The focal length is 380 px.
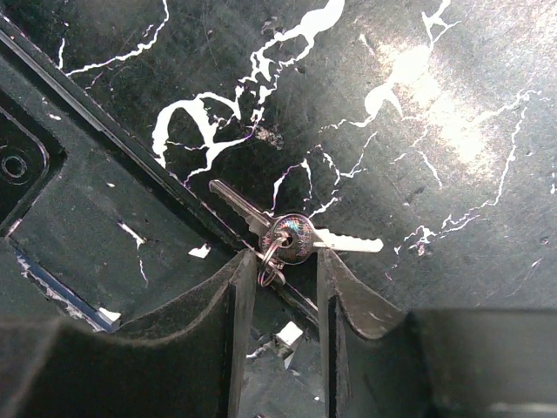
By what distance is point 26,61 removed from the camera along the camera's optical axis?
141 mm

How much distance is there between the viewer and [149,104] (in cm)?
14.0

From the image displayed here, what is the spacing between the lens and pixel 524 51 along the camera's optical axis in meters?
0.12

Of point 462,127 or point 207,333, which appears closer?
point 207,333

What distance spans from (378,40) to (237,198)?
76 millimetres

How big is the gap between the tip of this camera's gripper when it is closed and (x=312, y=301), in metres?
0.03

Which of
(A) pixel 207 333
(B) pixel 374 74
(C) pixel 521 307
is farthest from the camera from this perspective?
(C) pixel 521 307

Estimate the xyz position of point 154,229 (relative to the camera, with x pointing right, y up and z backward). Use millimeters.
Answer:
(-50, -8, -157)

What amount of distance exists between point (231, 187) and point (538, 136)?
0.379 ft

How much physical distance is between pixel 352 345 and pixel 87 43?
137 millimetres

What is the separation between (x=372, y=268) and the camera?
0.498 feet

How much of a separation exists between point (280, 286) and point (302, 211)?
0.04 meters

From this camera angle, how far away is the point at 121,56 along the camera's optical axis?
136 millimetres

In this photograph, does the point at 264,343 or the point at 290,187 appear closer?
the point at 290,187

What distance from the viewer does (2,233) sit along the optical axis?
0.526 feet

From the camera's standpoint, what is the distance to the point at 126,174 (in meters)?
0.15

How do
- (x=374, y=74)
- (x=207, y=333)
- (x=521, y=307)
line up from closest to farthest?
(x=207, y=333), (x=374, y=74), (x=521, y=307)

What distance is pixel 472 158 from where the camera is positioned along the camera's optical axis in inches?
5.33

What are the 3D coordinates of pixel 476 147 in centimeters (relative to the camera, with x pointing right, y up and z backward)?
(7.3, 2.3, -13.4)

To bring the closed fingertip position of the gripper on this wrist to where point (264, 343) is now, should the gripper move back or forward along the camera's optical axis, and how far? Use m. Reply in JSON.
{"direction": "forward", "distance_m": 0.021}

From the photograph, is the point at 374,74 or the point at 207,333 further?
the point at 374,74

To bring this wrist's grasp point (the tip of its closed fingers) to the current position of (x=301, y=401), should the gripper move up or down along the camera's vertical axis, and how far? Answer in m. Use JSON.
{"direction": "down", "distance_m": 0.072}

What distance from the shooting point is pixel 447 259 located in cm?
14.8

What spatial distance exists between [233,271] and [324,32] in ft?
0.28

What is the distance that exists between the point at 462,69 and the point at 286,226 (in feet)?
0.28

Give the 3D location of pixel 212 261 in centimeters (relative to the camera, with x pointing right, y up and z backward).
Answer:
(-2.7, -2.2, -15.9)

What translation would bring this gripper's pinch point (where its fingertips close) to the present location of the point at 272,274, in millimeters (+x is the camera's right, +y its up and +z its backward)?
(-5, -8, -6)
